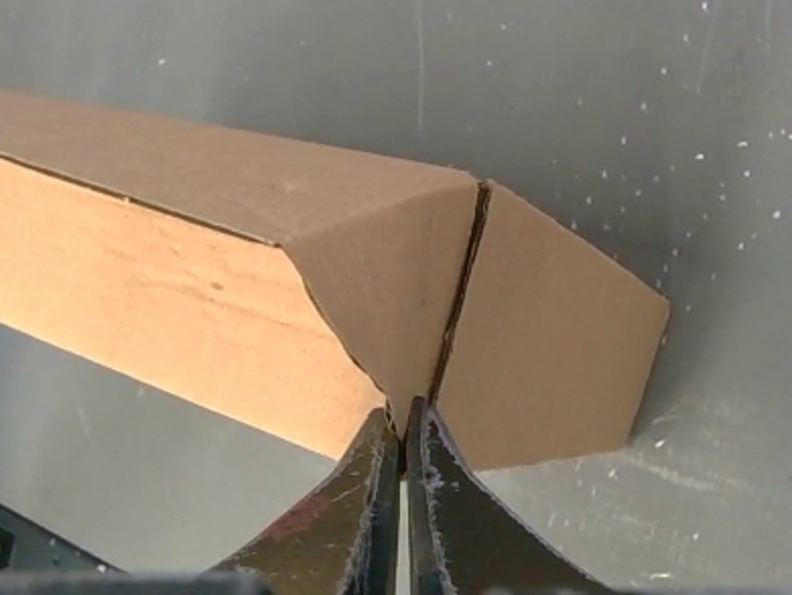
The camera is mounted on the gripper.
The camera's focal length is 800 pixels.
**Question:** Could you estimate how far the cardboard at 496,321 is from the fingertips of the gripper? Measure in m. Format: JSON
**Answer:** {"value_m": 0.049}

